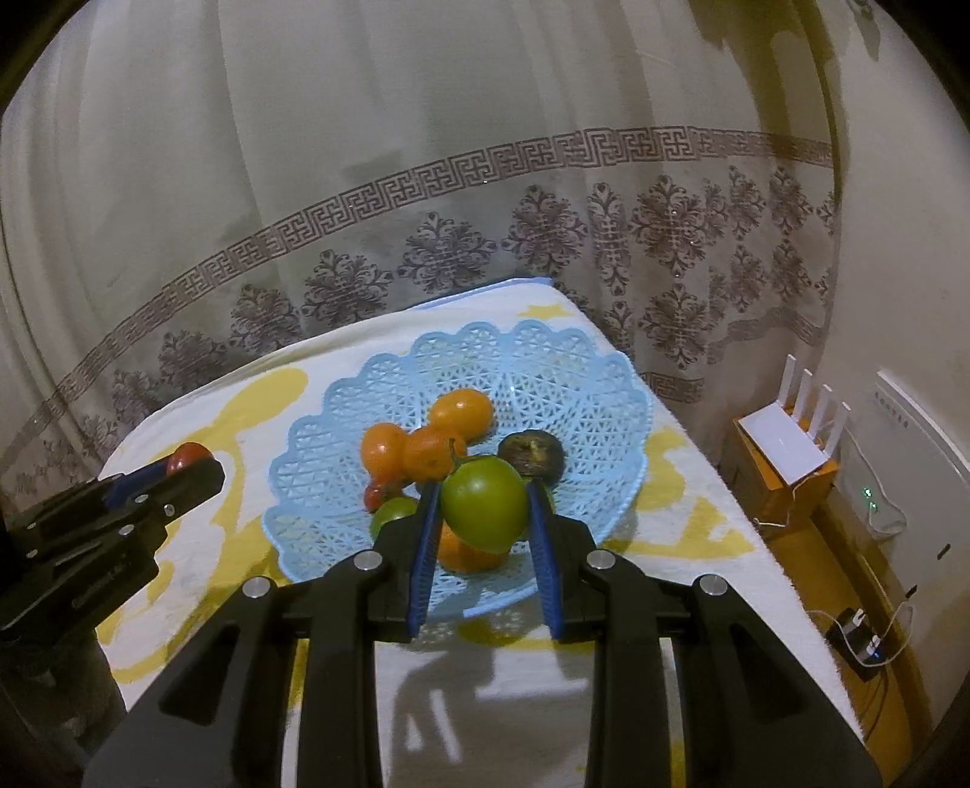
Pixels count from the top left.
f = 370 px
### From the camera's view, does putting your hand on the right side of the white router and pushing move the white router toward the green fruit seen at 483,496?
yes

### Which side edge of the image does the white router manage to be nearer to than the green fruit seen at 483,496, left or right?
right

